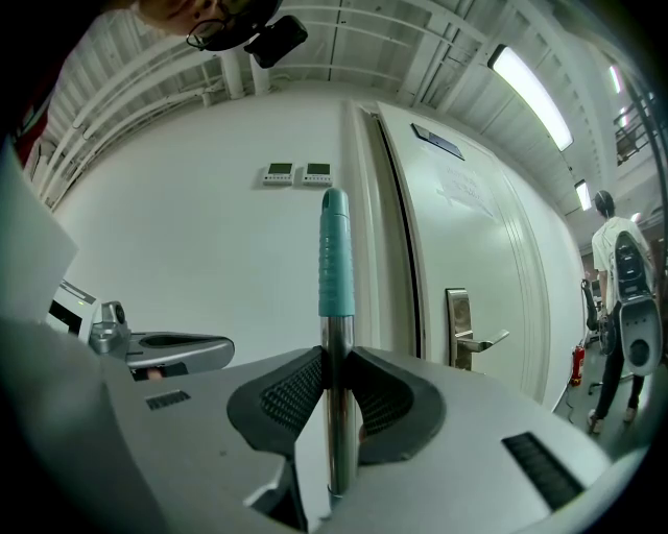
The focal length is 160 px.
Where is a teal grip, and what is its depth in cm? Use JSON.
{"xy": [334, 262], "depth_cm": 10.7}
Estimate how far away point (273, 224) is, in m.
0.368
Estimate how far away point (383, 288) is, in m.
0.345
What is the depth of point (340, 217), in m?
0.114
